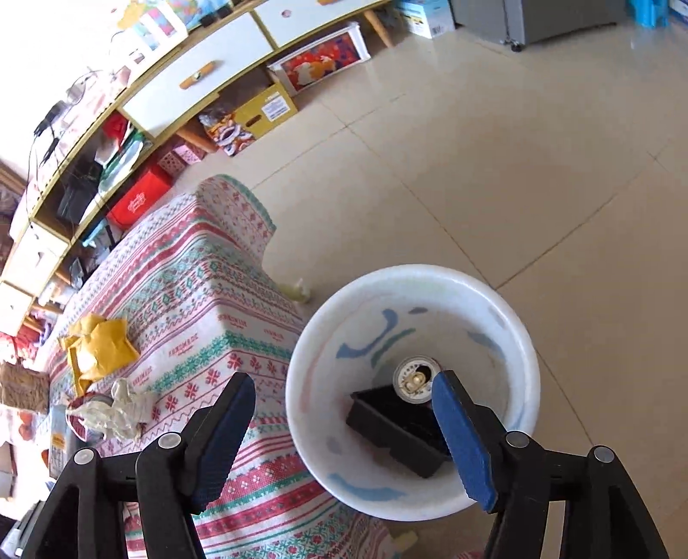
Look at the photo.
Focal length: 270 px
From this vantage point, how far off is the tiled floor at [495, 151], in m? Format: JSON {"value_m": 0.614}
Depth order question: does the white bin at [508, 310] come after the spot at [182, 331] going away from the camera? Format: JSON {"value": false}
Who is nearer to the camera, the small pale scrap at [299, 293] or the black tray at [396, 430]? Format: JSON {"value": "black tray"}
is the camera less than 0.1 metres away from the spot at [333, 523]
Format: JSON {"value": false}
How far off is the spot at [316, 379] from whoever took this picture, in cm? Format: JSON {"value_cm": 24.2}
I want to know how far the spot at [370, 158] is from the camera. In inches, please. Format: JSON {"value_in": 28.5}
